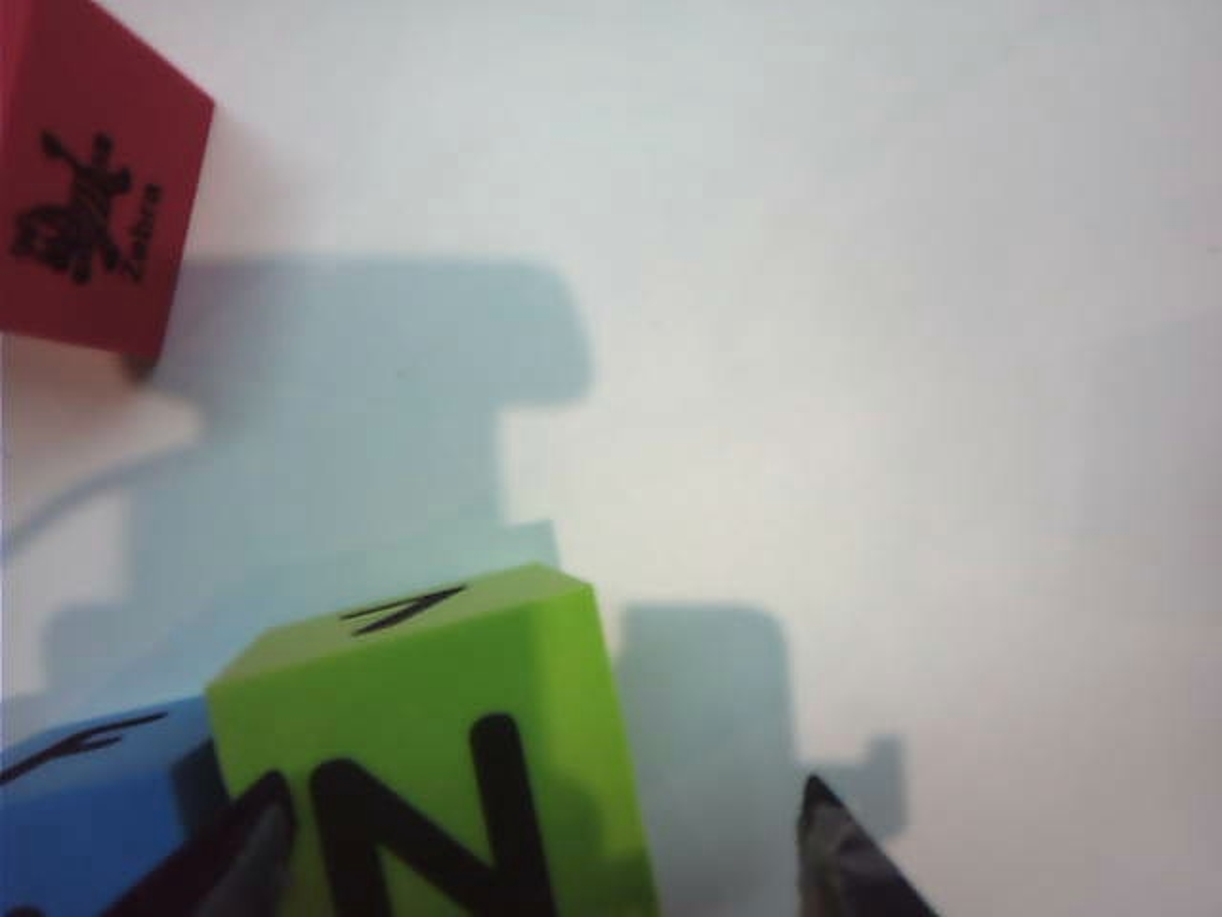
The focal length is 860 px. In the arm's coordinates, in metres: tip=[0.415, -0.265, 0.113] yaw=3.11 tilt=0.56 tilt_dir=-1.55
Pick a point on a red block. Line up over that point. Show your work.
Red block: pixel (104, 125)
Spot straight below the gripper: (558, 762)
Offset right in the image ≈ -0.075 m
Offset up in the image ≈ 0.089 m
Image right, in the arm's axes = (cos(yaw), sin(yaw)) = (cos(3.11), sin(3.11)) = (-1.000, 0.032)
Image up, in the arm's axes = (-sin(yaw), cos(yaw)) = (-0.032, -1.000)
Move = offset right × image right + offset up × image up = -0.075 × (-1.000, 0.032) + 0.089 × (-0.032, -1.000) = (0.072, -0.091) m
Target = tip + move = (0.415, -0.265) + (0.072, -0.091) = (0.487, -0.356) m
Length of the move = √(0.072² + (-0.091)²) = 0.116 m
Lined up to begin with (within 0.02 m)? 0.116 ≥ 0.02, so no
